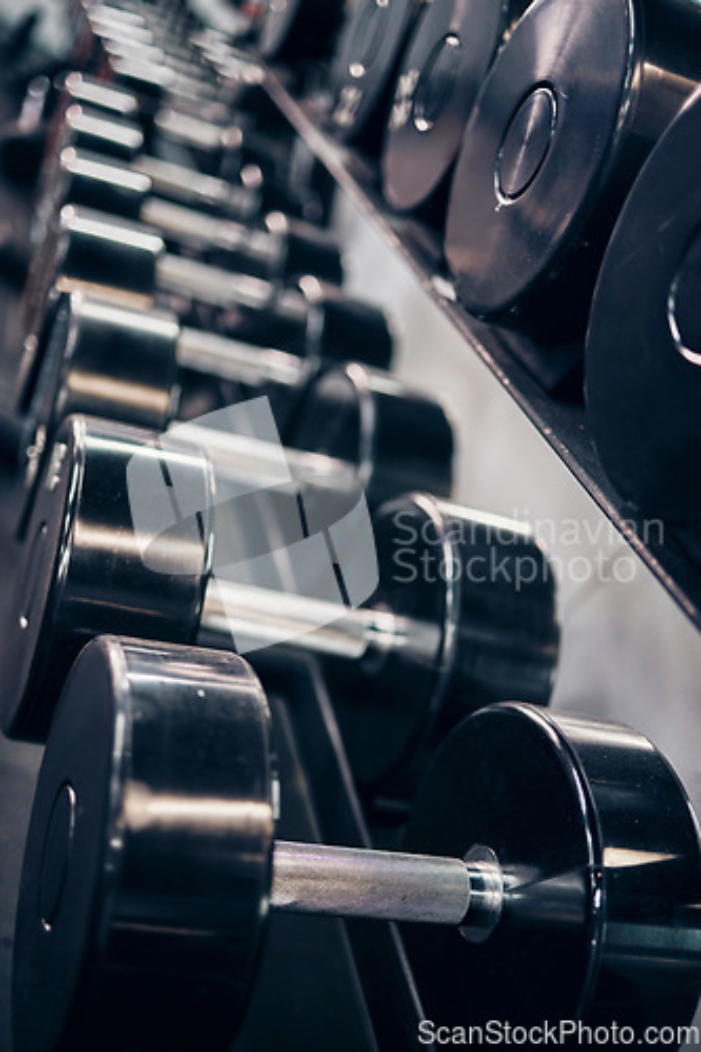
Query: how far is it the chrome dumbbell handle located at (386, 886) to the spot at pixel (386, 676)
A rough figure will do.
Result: 225 millimetres
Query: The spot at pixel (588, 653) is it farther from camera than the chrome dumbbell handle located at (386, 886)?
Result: Yes
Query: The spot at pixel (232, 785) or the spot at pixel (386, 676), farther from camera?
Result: The spot at pixel (386, 676)
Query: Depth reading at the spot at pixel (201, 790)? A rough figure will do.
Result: 652 millimetres
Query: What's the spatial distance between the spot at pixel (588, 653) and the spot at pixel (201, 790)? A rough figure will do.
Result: 347 millimetres
